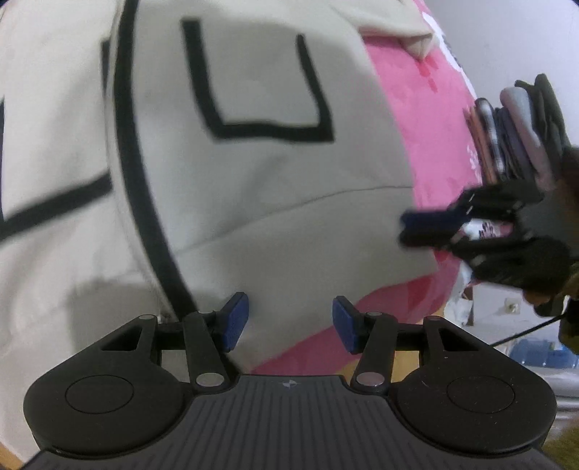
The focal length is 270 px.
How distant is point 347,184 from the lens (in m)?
0.208

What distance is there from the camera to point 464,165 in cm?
36.9

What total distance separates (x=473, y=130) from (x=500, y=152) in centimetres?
7.0

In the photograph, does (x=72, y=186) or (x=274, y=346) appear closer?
(x=72, y=186)

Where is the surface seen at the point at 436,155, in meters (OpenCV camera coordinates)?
(0.199, -0.119, 0.322)

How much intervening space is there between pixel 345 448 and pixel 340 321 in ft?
0.277

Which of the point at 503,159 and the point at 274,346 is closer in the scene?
the point at 274,346

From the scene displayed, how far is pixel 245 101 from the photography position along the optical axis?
17.0 centimetres

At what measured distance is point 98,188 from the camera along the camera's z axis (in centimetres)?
12.6

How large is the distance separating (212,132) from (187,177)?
35 millimetres

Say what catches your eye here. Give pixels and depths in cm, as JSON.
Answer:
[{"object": "pink bedspread", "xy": [416, 109], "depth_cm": 31.3}, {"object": "cream zip jacket", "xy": [253, 188], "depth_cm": 16.8}]

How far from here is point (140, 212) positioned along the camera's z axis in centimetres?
13.6

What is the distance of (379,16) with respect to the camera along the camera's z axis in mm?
234

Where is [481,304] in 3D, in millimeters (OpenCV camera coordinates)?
(1047, 346, 1209)

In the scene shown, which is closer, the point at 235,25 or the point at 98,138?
the point at 98,138

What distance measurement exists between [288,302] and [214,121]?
0.127 m

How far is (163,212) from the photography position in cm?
14.2

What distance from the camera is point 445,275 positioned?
0.290m
